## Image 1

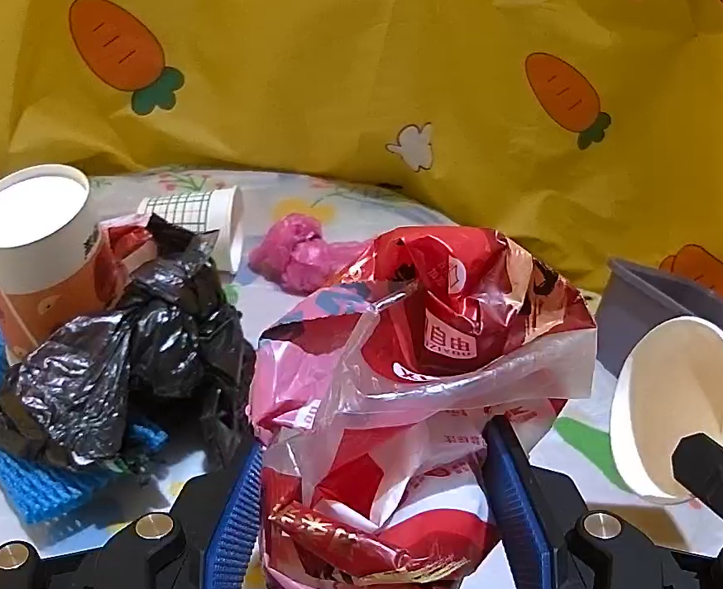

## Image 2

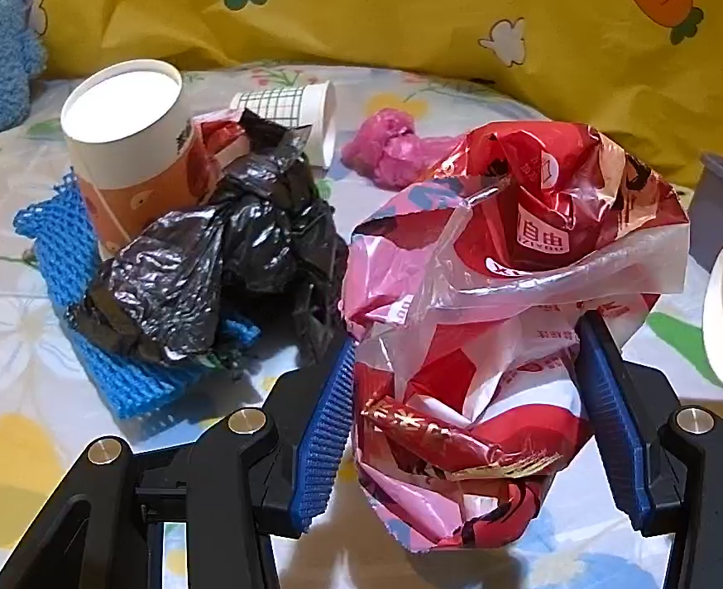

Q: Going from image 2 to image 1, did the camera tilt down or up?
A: up
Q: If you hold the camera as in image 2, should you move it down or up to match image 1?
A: up
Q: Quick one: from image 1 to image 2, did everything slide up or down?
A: up
